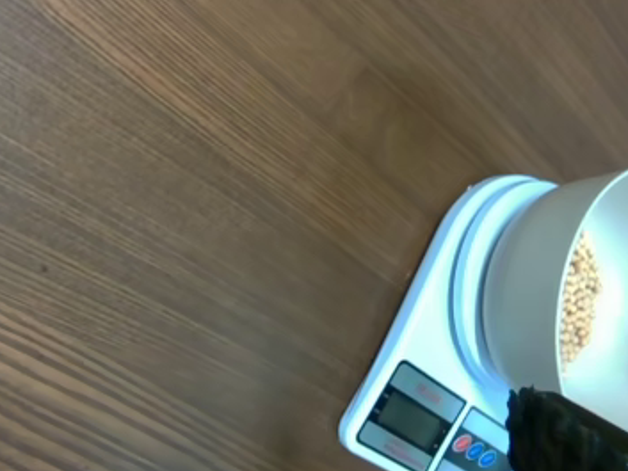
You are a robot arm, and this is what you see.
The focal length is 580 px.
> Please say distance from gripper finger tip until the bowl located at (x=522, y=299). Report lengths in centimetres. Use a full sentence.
The gap from the gripper tips to the bowl located at (x=522, y=299) is around 25.9cm.
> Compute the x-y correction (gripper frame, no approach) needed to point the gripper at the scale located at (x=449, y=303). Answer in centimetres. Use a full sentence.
In the tool frame, pointing the fingers straight at the scale located at (x=449, y=303) calls for a shift of 11.9cm right and 13.4cm down.
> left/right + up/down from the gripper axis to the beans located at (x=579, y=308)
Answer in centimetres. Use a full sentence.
Aligning the claw with the beans located at (x=579, y=308) in the tool frame takes 21.8cm right and 15.6cm down.
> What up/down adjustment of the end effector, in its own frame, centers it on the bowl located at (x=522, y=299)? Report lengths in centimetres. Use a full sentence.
The TCP, moving up or down in the end effector's frame to center on the bowl located at (x=522, y=299), needs to go 10.6cm down.
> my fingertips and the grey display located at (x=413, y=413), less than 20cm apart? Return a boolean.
False
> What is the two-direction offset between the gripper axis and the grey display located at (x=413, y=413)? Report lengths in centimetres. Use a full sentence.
The sideways and vertical offset from the gripper's axis to the grey display located at (x=413, y=413) is 9.6cm right and 19.1cm down.
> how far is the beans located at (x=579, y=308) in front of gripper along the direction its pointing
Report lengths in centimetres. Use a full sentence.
The axial distance from the jaws to the beans located at (x=579, y=308) is 24.8cm.
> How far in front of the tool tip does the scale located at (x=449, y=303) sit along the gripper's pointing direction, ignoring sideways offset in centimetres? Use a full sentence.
The forward offset of the scale located at (x=449, y=303) from the gripper's fingertips along the approach axis is 22.4cm.
